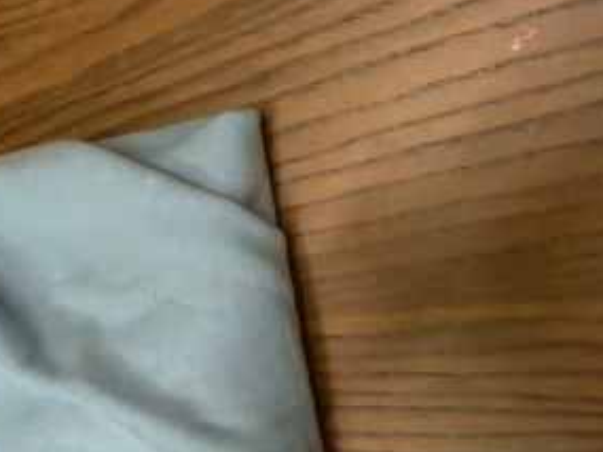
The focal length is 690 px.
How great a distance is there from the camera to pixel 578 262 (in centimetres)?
21.4

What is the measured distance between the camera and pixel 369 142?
0.227 meters

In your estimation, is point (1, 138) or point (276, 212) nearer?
point (276, 212)

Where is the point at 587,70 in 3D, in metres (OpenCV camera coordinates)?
(0.083, -0.045, 0.207)

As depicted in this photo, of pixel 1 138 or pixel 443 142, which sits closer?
pixel 443 142

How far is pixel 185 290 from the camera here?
0.237m

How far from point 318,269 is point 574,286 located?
0.267 ft

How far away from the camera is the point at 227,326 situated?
0.234 meters

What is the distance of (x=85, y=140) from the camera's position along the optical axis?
0.829 ft

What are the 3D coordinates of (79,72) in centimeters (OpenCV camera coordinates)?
(-8.1, -5.6, 25.1)

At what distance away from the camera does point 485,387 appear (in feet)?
0.743

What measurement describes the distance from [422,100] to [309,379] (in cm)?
10.3

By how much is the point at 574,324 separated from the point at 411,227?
5.9 cm

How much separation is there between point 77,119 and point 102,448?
0.401 feet

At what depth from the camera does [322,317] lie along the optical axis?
0.783ft

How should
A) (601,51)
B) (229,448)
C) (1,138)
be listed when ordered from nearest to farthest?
1. (601,51)
2. (229,448)
3. (1,138)

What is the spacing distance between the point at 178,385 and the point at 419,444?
0.086 metres

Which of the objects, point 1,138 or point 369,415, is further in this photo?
point 1,138

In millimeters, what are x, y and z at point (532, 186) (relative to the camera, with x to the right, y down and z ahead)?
(70, -12, 215)

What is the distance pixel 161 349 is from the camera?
0.784 ft

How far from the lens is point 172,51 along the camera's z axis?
9.45 inches

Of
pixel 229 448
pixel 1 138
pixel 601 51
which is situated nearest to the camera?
pixel 601 51

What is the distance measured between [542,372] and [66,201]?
0.173 metres
